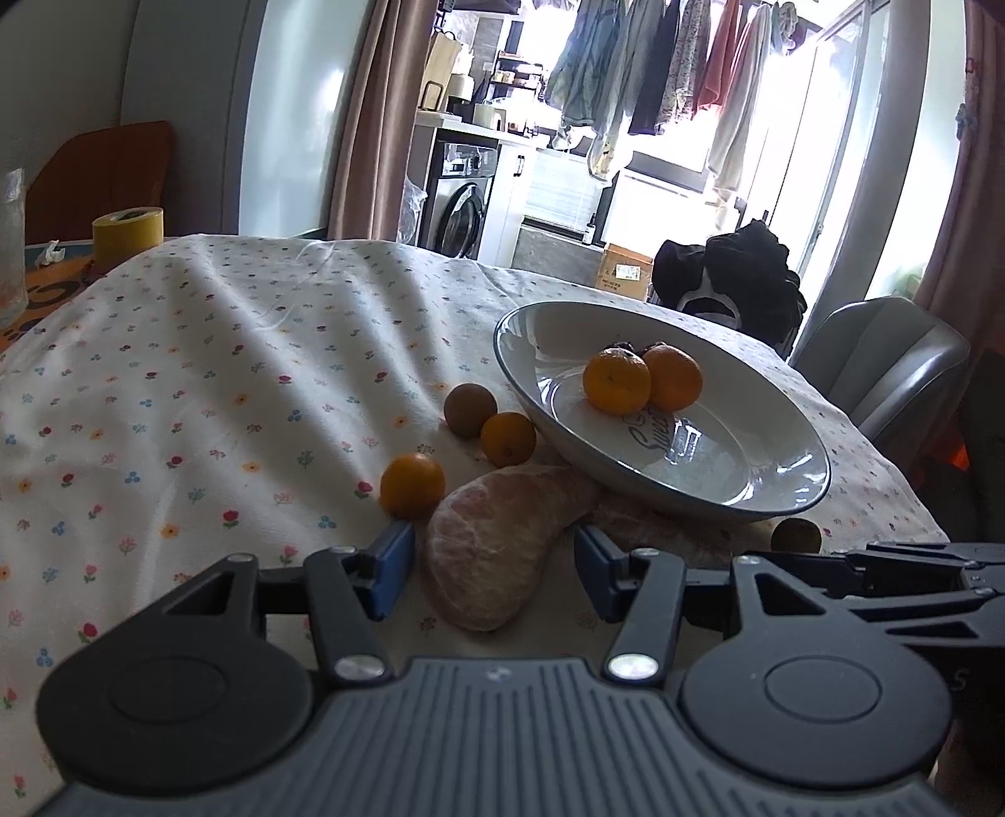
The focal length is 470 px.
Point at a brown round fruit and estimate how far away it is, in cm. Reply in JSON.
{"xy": [470, 409], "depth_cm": 22.0}
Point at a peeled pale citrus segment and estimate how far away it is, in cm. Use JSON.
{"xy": [495, 547], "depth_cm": 15.2}
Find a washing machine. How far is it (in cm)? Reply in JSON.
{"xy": [461, 210], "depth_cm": 174.6}
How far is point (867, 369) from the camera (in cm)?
79.6
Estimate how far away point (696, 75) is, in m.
1.443
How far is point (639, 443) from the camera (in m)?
0.247
